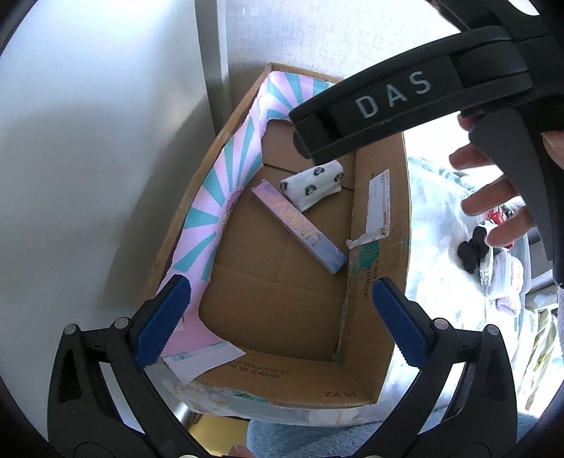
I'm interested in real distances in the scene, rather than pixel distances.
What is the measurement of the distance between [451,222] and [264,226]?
1.072 feet

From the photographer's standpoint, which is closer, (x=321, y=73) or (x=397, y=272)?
(x=397, y=272)

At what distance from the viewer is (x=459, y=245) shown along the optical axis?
28.6 cm

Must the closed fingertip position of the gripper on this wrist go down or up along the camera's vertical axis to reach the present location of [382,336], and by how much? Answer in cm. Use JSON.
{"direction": "down", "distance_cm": 5.2}

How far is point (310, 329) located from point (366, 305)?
73 mm

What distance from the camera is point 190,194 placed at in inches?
6.00

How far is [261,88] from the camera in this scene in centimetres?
21.7

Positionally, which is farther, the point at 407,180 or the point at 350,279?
the point at 350,279

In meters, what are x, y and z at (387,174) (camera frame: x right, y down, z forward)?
(0.112, -0.058, 0.200)

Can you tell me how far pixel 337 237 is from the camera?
262 mm

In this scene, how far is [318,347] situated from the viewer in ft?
0.72

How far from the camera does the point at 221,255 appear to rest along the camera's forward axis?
247 mm

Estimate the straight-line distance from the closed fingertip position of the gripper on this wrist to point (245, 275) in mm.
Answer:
118

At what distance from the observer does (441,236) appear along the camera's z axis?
0.29 m

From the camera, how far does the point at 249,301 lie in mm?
231

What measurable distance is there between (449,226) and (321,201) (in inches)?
9.74

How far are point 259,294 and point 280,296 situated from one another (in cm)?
2.4

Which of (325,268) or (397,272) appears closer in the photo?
(397,272)

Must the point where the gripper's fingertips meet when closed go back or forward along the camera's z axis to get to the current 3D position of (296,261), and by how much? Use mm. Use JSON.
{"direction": "forward", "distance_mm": 119}

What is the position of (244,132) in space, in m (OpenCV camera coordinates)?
(-0.037, -0.101, 0.205)

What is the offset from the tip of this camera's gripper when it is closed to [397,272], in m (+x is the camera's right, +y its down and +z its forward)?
(0.093, -0.001, 0.022)

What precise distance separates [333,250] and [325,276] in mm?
32

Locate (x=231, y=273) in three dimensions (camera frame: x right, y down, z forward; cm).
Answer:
(-5.6, 5.0, 24.0)

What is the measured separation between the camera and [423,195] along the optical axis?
0.31 m

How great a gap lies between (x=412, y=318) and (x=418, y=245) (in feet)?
0.88
